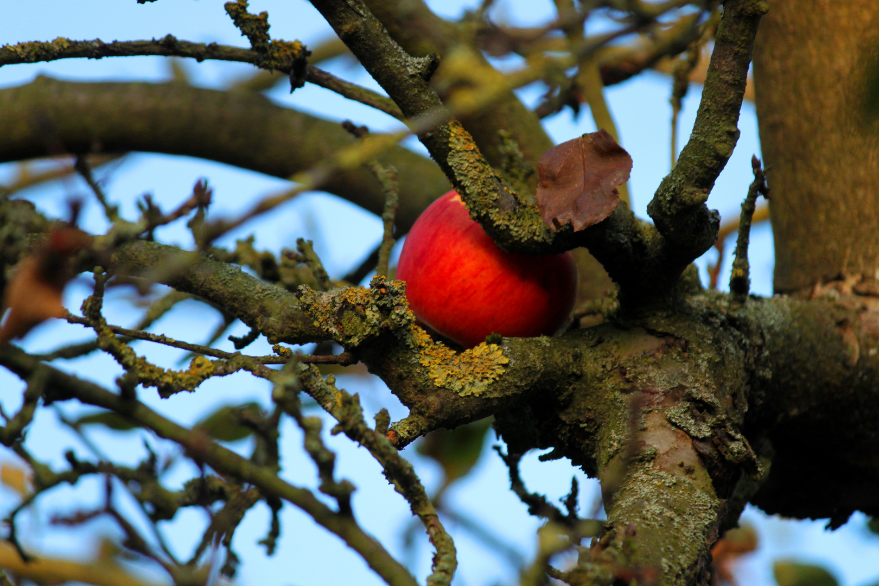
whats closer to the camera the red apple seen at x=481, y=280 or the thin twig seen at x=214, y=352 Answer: The thin twig
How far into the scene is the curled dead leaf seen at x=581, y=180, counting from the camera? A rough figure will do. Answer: Around 392 millimetres
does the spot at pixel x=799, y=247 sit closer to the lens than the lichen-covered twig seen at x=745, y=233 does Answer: No
